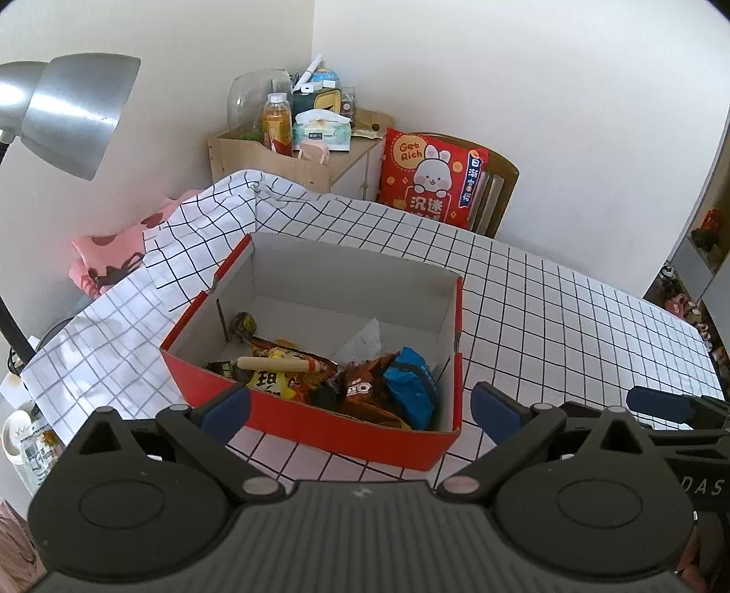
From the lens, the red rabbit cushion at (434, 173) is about 1050 mm away.
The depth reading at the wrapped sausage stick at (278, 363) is 309 mm.
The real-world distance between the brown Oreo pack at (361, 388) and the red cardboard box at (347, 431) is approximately 49 mm.
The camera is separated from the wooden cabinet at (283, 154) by 698 mm.
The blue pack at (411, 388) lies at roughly 316 mm from the camera.
